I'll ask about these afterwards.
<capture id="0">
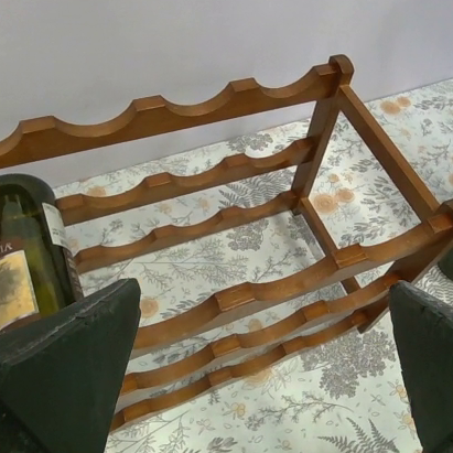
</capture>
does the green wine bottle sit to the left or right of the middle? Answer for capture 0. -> left
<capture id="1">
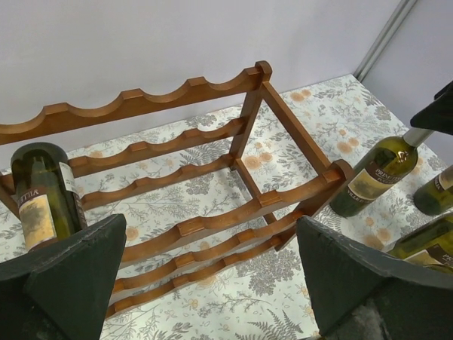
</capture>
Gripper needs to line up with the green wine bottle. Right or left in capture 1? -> left
